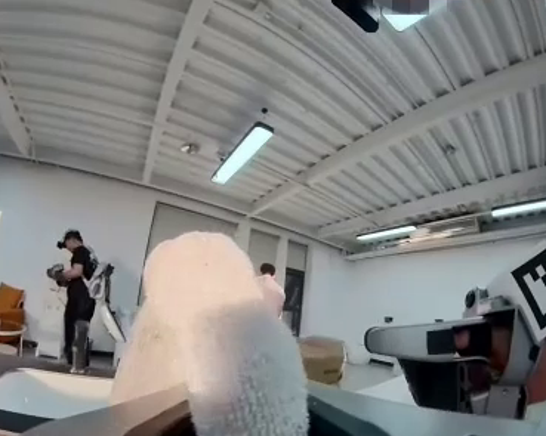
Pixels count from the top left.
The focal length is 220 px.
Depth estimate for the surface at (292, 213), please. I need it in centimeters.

471.5 cm

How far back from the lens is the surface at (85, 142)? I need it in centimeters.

255.6 cm

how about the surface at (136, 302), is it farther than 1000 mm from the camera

yes

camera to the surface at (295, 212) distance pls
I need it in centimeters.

462.5 cm

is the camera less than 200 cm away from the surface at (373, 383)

no

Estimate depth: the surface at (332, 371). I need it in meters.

2.790 m

